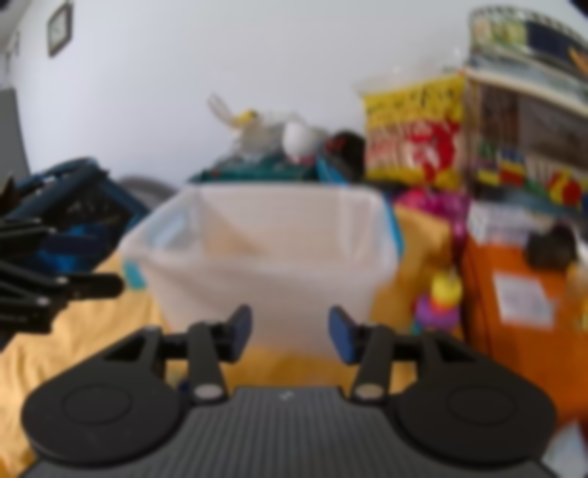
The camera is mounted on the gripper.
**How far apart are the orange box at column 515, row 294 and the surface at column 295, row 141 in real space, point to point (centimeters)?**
53cm

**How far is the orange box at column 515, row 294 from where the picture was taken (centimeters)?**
21cm

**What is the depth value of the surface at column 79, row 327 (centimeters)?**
31cm

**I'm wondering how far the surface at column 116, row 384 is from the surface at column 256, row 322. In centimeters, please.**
22cm

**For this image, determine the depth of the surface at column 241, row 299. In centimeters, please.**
25cm

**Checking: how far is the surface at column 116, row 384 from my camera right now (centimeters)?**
5cm

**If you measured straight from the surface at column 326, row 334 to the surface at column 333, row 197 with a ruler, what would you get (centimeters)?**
17cm

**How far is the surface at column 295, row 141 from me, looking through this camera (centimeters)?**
59cm

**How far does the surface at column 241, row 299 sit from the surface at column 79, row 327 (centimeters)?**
28cm

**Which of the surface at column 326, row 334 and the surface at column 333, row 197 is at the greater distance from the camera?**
the surface at column 333, row 197

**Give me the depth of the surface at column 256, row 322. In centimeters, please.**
27cm

